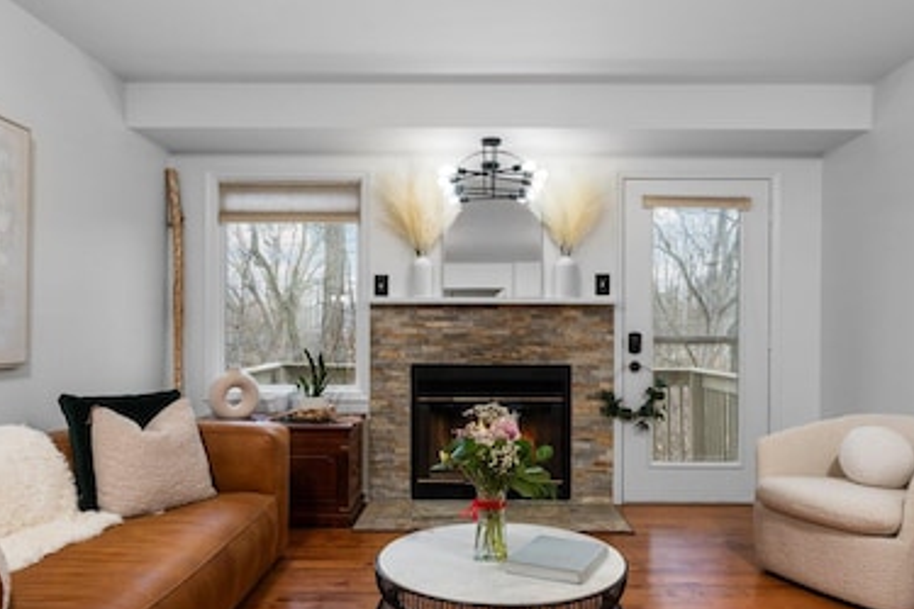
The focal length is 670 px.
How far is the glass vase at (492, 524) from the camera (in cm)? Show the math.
Edges: (490, 495), (492, 562)
Real span ~ 21.9 cm
Span in pixels = sqrt((492 - 490)**2 + (562 - 495)**2) = 67 px
Depth = focal length * real span / span in pixels = 670 * 21.9 / 67 = 219.0 cm
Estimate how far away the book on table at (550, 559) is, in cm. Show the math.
Edges: (512, 550), (601, 565)
Real span ~ 28.0 cm
Span in pixels = sqrt((601 - 512)**2 + (565 - 550)**2) = 90 px
Depth = focal length * real span / span in pixels = 670 * 28.0 / 90 = 208.4 cm
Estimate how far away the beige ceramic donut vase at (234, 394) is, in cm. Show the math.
Edges: (233, 369), (233, 420)
Real span ~ 28.4 cm
Span in pixels = 420 - 369 = 51 px
Depth = focal length * real span / span in pixels = 670 * 28.4 / 51 = 373.1 cm
